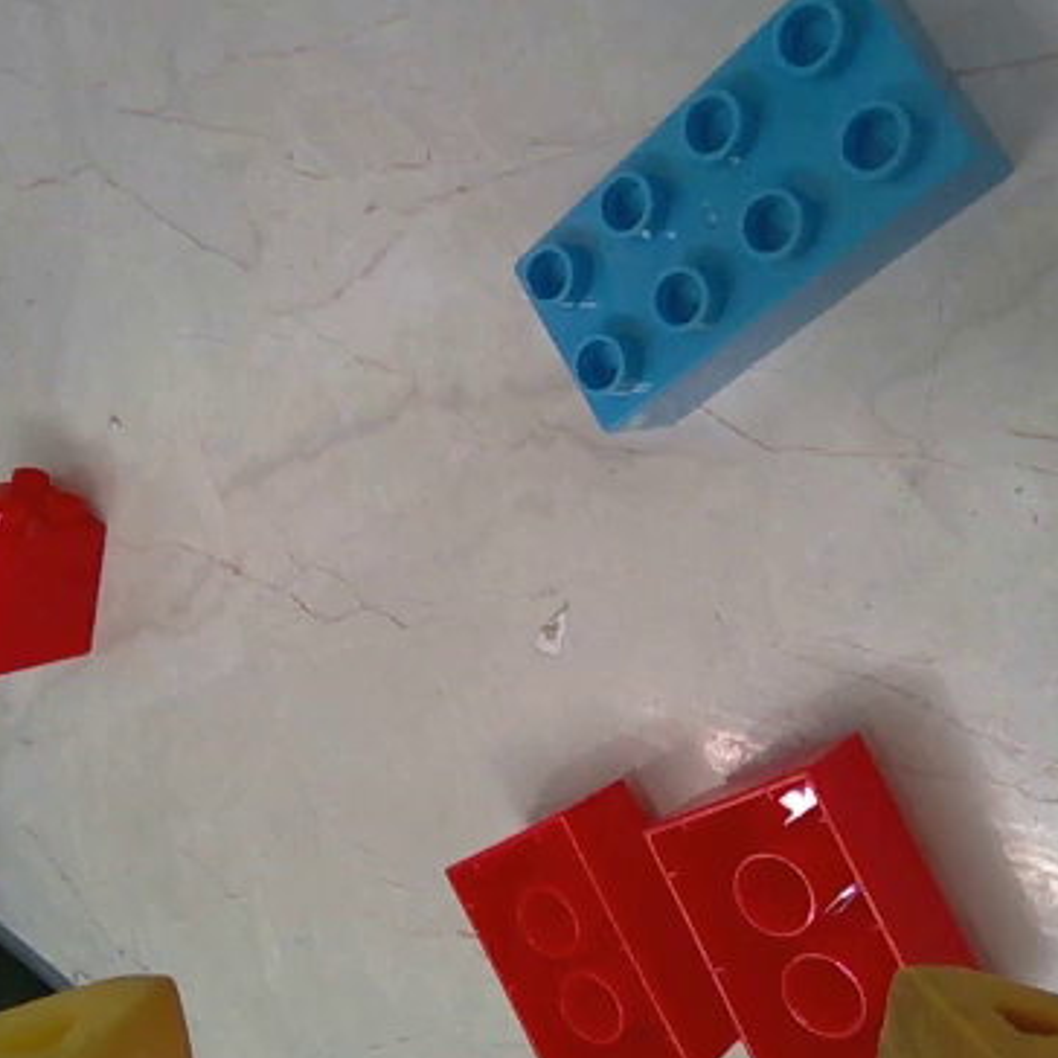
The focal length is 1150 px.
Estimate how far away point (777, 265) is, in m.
0.152
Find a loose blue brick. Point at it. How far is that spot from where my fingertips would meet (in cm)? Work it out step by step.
Where the fingertips would meet: pixel (530, 1036), depth ≈ 9.3 cm
Loose blue brick: pixel (760, 190), depth ≈ 14.8 cm
Ahead = object depth - fingertip depth = 14.8 - 9.3 = 5.5 cm
Right of the fingertips ≈ 3.1 cm
Down from the fingertips ≈ -8.9 cm
Distance = sqrt(ahead^2 + right^2 + down^2) = sqrt(5.5^2 + 3.1^2 + (-8.9)^2) = 10.9 cm
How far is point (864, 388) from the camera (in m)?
0.168
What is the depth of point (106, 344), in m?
0.278
